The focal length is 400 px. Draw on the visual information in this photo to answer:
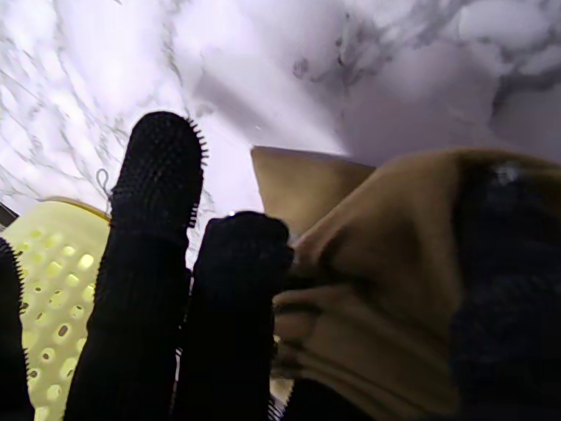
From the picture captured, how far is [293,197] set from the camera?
184 millimetres

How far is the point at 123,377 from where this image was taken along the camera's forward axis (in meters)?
0.073

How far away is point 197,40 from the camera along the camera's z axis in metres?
0.154

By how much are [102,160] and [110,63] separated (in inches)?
3.60

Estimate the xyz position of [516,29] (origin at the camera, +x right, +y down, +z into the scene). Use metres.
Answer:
(0.061, -0.048, 0.119)

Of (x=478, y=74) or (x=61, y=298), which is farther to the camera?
(x=61, y=298)

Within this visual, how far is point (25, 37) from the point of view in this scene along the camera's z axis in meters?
0.185

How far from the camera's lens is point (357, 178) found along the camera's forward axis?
175 millimetres

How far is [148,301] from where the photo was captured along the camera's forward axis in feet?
0.258

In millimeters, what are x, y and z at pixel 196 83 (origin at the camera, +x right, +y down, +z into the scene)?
(-37, -55, 172)

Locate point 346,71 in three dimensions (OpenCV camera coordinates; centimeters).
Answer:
(2.1, -4.8, 14.5)

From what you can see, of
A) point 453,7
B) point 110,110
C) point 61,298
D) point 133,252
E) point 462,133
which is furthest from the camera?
point 61,298

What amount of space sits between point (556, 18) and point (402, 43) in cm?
3.6

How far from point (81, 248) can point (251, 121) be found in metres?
0.198

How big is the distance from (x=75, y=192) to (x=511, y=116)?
0.297 m

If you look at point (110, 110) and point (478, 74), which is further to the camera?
point (110, 110)

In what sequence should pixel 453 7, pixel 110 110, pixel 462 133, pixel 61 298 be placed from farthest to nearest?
pixel 61 298
pixel 110 110
pixel 462 133
pixel 453 7

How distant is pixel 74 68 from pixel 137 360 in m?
0.174

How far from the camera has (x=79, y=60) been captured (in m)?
0.185

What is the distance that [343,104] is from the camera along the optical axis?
15.5 centimetres

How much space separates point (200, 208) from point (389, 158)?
128mm

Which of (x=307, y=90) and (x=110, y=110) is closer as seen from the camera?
(x=307, y=90)

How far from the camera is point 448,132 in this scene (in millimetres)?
151
